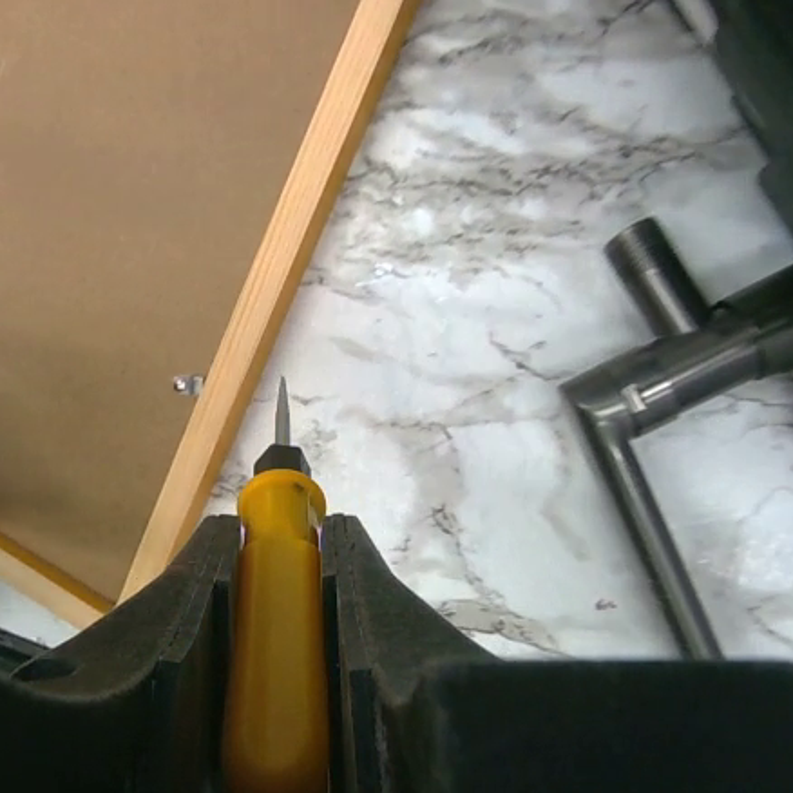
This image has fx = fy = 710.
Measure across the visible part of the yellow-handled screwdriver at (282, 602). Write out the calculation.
Actual span ≈ 1.4 cm
Edge pixels: (234, 602), (321, 602)
Span in pixels = 321 - 234 = 87 px
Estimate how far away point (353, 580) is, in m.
0.10
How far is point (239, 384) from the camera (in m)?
0.29
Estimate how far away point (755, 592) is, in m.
0.26
